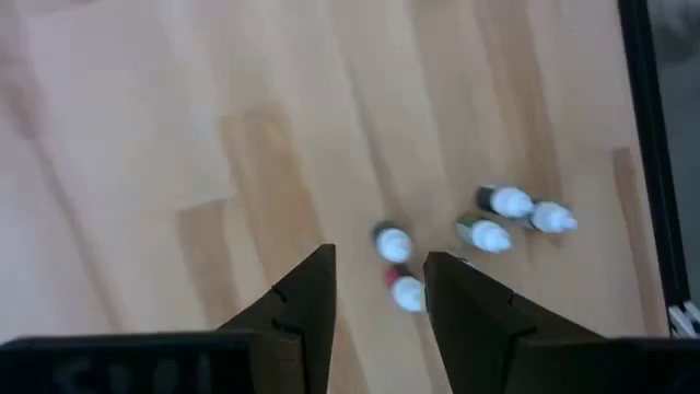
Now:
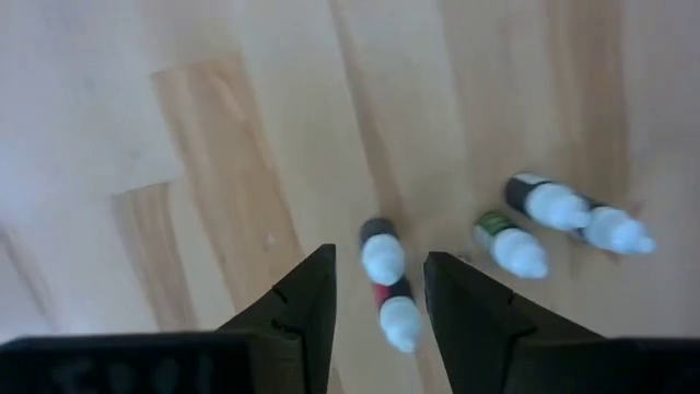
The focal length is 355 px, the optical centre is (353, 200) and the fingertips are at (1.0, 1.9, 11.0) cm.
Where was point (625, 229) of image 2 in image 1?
[556, 212]
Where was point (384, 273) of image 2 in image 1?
[396, 252]
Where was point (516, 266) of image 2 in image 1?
[487, 244]
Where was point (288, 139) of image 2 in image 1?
[318, 165]
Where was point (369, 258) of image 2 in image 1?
[382, 245]
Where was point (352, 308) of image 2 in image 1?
[366, 288]
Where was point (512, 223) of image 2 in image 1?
[482, 216]
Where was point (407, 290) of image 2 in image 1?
[410, 272]
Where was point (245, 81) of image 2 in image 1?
[288, 124]
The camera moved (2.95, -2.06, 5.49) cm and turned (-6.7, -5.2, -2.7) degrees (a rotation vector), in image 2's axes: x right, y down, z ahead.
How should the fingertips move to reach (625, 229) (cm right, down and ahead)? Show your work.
Same point in image 1: (556, 212)
Lens distortion: small
Without the rotation = (556, 212) rotated by (6.7, 5.2, 2.7) degrees = (602, 181)
Shift in y = 181 − 229 = -48 px
Pixels from centre = 181 − 200 = -19 px
Depth = (focal length × move down − pixels from centre × move ahead) / shift = (355 × (-2.06) − (-19) × 5.49) / (-48) = (-731.3 − (-104.31)) / (-48) = -626.99 / (-48) = 13.1 cm
Right of the camera ≈ 10.2 cm
Down from the camera ≈ 1.1 cm
From the fingertips = (right, down, depth) − fingertips = (10.2, 1.1, 13.1) − (1.0, 1.9, 11.0) = (9.2, -0.8, 2.1) cm
Would closing now pinch that exact spot? no
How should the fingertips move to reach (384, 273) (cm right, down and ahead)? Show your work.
Same point in image 1: (396, 252)
Lens distortion: small
Without the rotation = (396, 252) rotated by (6.7, 5.2, 2.7) degrees = (427, 213)
Shift in y = 213 − 273 = -60 px
Pixels from centre = 213 − 200 = 13 px
Depth = (focal length × move down − pixels from centre × move ahead) / shift = (355 × (-2.06) − 13 × 5.49) / (-60) = (-731.3 − 71.37) / (-60) = -802.67 / (-60) = 13.4 cm
Right of the camera = (x − centre x) × depth / focal length = (384 − 353) × 13.4 / 355 = 1.2 cm
Down from the camera = (y − centre y) × depth / focal length = (273 − 200) × 13.4 / 355 = 2.8 cm
From the fingertips = (right, down, depth) − fingertips = (1.2, 2.8, 13.4) − (1.0, 1.9, 11.0) = (0.2, 0.9, 2.4) cm
Would closing now pinch that exact spot? no
